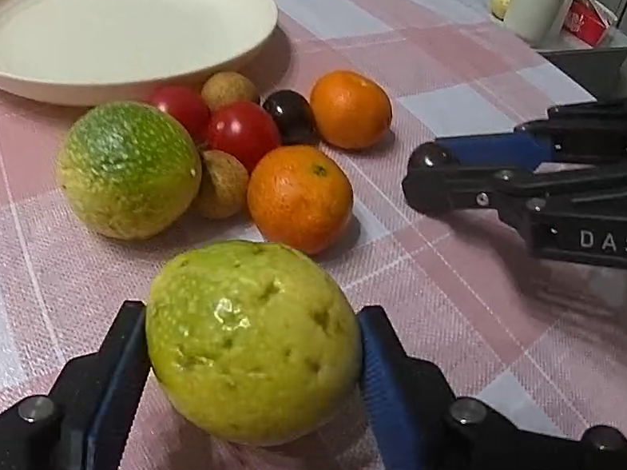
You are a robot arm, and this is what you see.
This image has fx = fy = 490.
Should the operator aim the camera further left or right to push the cream plate near (89, 26) out of the frame sooner?
Answer:
Right.
Which way should the cream plate near (89, 26) slide to reach the nearer side edge of the photo, right or left?
Answer:
Left.
